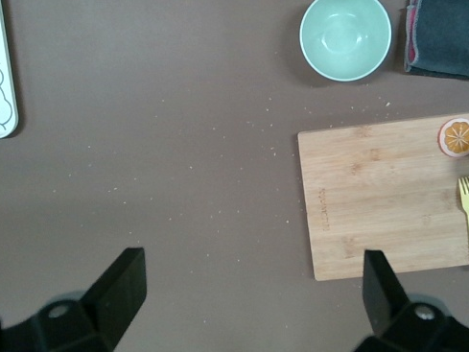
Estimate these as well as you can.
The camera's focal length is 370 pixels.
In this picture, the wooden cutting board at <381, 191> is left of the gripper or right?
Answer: Right
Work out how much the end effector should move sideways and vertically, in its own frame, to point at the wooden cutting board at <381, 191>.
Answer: Right: 163 millimeters, then down: 87 millimeters
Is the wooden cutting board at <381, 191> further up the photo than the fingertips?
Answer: Yes
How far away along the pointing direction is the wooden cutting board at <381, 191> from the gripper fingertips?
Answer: Roughly 384 millimeters
